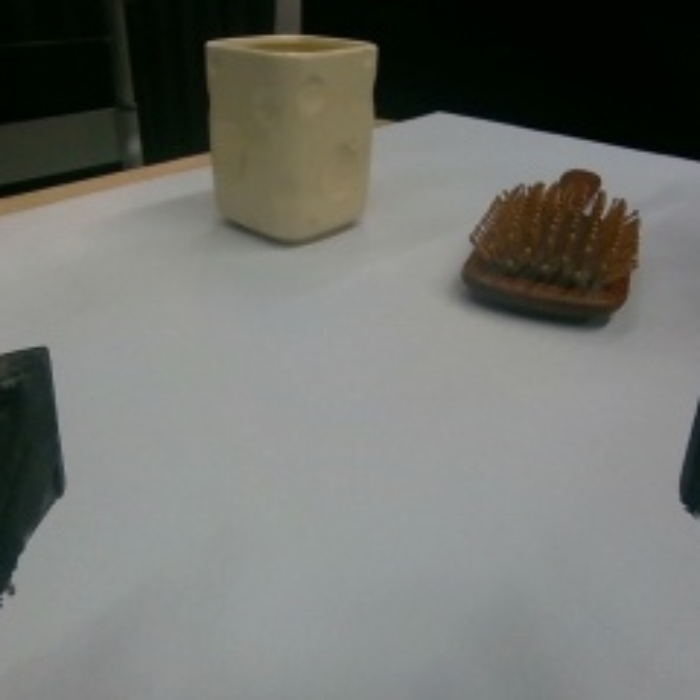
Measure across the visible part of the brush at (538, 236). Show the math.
Physical size: about 8.5 cm
Edges: (480, 222), (638, 262)
Apparent size = sqrt((638 - 480)^2 + (262 - 222)^2) = 163 px
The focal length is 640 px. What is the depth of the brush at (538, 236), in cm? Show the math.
Distance from the camera = focal length * physical size / apparent size = 640 * 8.5 / 163 = 33.4 cm
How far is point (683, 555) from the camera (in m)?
0.193
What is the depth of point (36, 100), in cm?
180.9
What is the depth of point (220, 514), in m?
0.204
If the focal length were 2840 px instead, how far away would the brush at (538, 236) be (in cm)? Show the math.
Distance from the camera = focal length * physical size / apparent size = 2840 * 8.5 / 163 = 148.1 cm
